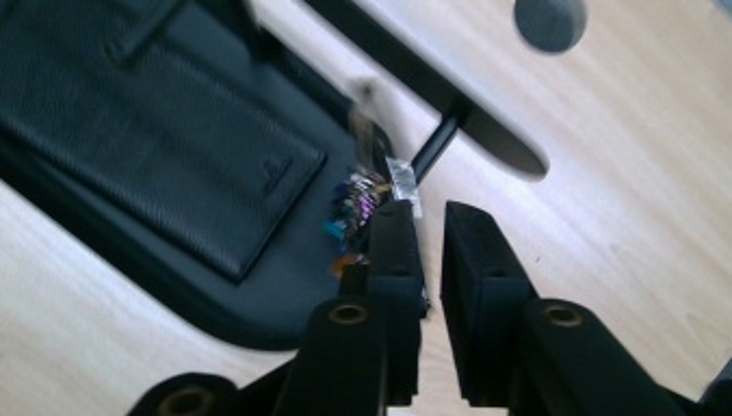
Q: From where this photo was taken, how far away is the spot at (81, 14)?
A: Somewhere near 270 millimeters.
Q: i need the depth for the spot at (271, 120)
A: Roughly 276 millimeters.
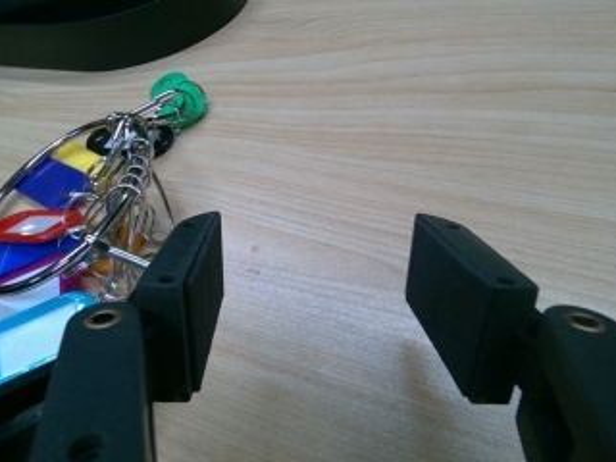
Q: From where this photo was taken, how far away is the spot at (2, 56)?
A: Somewhere near 263 millimeters.
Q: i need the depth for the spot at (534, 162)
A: Roughly 156 millimeters.
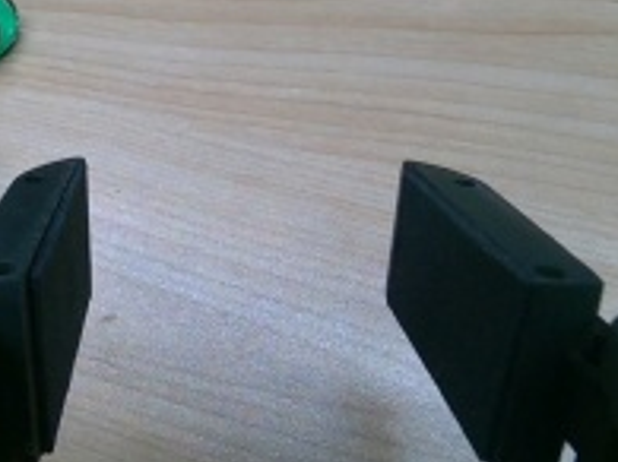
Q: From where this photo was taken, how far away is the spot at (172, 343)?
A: Somewhere near 131 millimeters.
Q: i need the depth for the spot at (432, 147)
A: Roughly 160 millimeters.
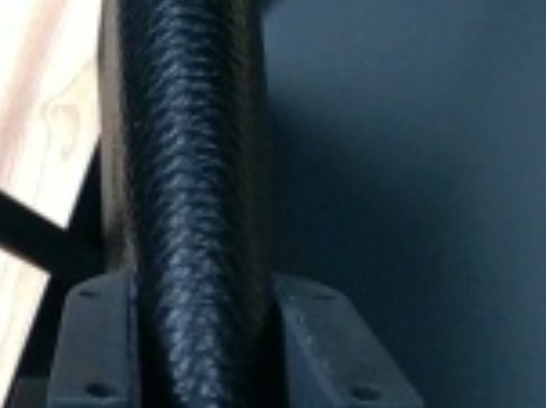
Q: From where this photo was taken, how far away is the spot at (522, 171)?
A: Somewhere near 200 millimeters.
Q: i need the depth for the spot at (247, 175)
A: Roughly 107 millimeters.
